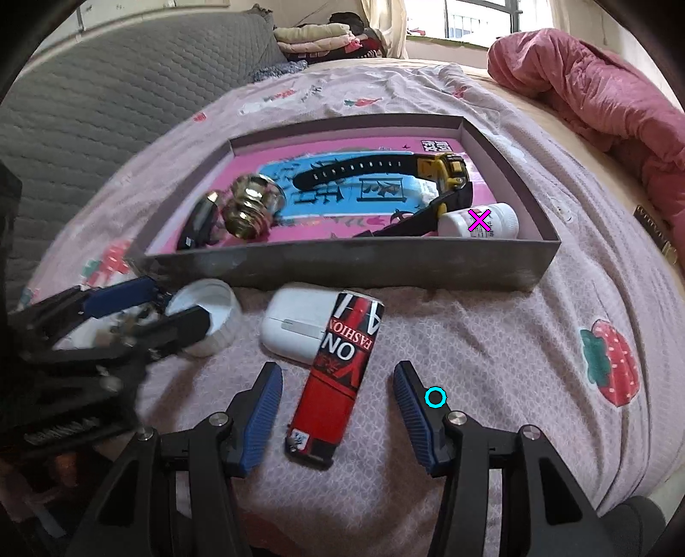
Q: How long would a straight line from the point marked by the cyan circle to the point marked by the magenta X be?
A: Roughly 9.4 cm in a straight line.
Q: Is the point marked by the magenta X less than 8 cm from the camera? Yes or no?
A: no
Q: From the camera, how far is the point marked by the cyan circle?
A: Depth: 8.9 cm.
